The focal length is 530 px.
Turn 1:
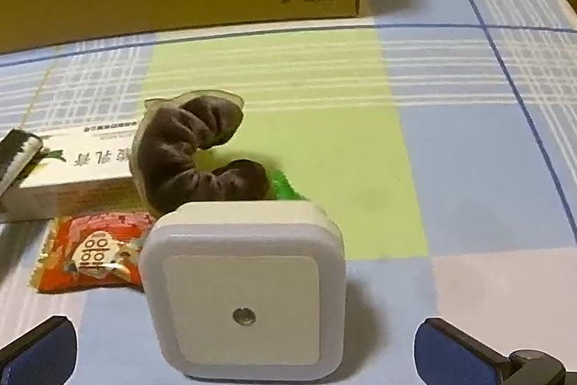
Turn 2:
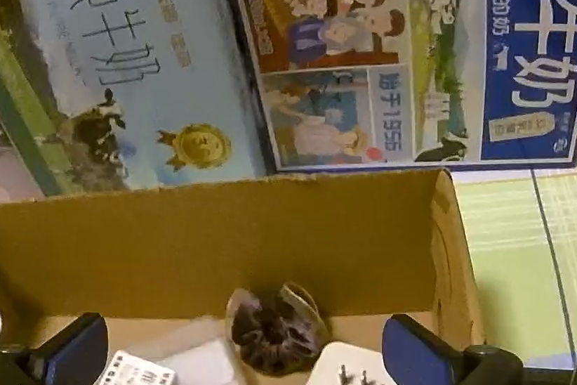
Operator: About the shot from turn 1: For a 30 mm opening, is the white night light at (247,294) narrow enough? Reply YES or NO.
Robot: NO.
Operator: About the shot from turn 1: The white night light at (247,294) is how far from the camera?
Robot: 166 mm.
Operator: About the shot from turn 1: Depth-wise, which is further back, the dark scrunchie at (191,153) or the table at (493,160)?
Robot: It would be the table.
